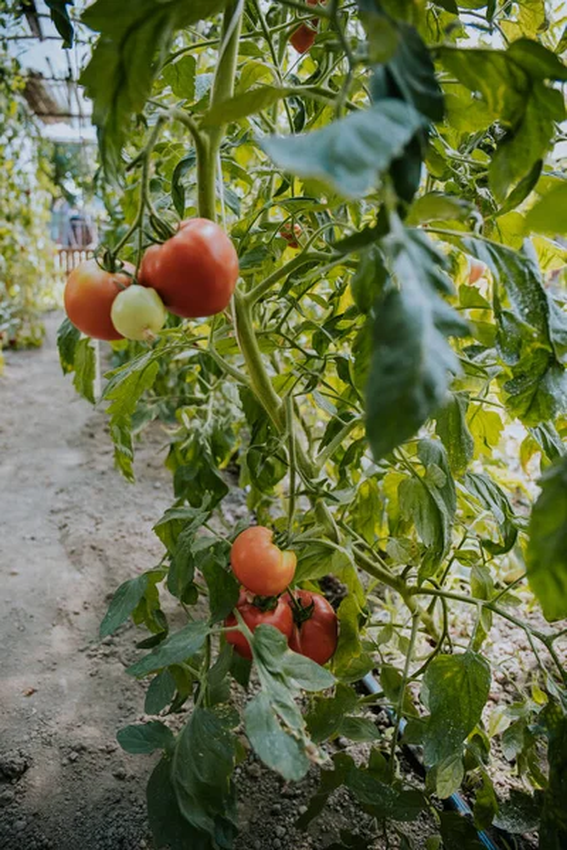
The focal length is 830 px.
The longest measurement of the cluster of tomatoes seen at (158, 285) is around 13.6 cm.
The span of the green leaf seen at (411, 344) along its longest direction is 12.2 cm.
From the image, the width of the small green tomato seen at (138, 313) is estimated at 4.1 cm.
The true width of the red tomato seen at (193, 269) is 7.4 cm.
